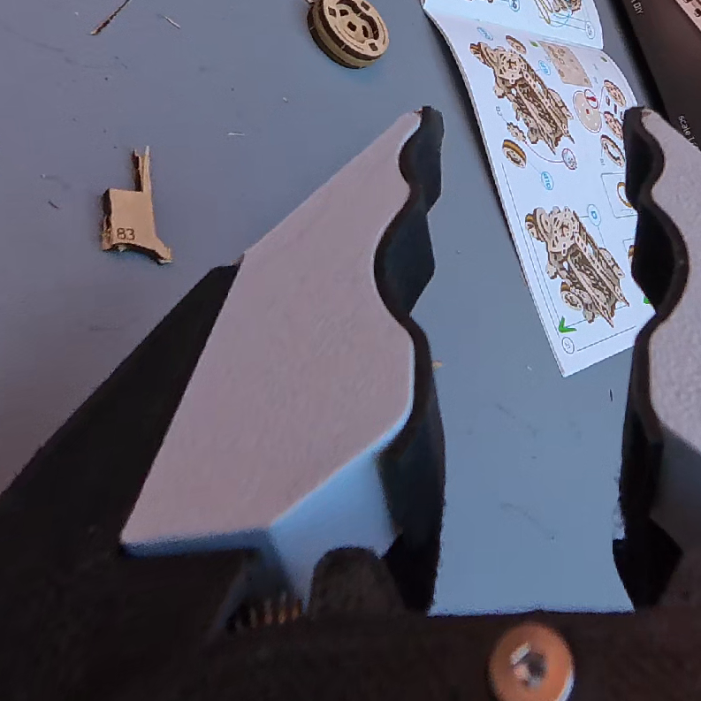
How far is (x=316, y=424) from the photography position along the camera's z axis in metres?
0.080

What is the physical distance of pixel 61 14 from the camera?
17.7 cm

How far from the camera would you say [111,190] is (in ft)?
0.557

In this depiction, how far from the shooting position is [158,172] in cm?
18.1

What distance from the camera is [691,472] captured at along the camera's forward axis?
0.220ft

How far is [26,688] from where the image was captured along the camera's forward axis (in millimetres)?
69

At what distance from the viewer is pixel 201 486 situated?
7.8 cm

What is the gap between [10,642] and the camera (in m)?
0.072
